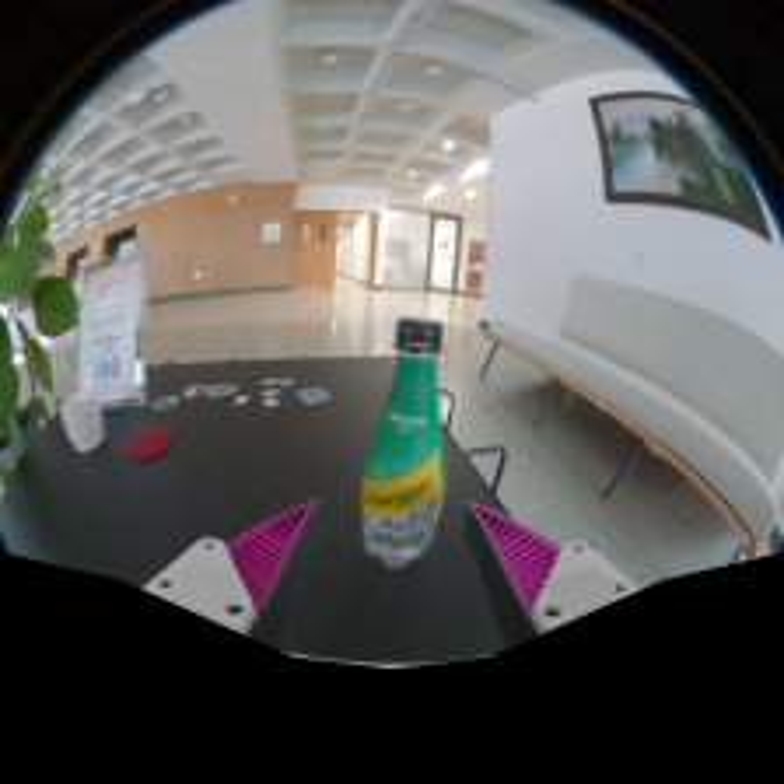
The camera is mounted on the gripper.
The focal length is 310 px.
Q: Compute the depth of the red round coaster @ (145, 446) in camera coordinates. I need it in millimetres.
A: 345 mm
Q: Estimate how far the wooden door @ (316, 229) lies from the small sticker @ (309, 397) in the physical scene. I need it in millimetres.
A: 7525 mm
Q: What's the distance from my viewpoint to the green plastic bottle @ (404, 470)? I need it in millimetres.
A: 196 mm
